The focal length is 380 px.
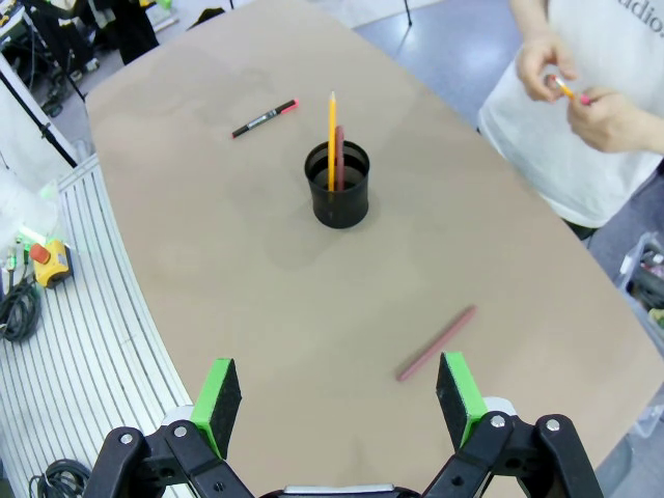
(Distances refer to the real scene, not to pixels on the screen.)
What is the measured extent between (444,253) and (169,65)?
720mm

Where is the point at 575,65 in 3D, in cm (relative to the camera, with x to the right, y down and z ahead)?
(36.6, -29.1, 42.9)

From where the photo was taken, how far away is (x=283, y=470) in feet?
1.362

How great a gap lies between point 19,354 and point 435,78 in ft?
7.443

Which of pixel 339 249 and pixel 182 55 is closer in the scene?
pixel 339 249

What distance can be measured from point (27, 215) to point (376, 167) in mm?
764

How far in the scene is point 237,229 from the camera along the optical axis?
54.9 centimetres

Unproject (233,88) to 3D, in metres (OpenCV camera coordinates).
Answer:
(-0.194, -0.336, 0.675)

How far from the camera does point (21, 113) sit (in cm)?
128.9

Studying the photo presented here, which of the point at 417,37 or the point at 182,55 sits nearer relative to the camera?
the point at 182,55

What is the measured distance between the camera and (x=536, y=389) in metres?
0.426

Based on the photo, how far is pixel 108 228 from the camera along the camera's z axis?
2.388ft

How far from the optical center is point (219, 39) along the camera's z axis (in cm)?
75.2

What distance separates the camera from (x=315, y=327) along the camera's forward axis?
48.4cm

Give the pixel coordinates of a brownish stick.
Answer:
[339,156]

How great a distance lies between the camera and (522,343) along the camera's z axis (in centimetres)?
45.2

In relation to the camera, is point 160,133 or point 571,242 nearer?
point 571,242

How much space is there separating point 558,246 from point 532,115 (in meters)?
0.238
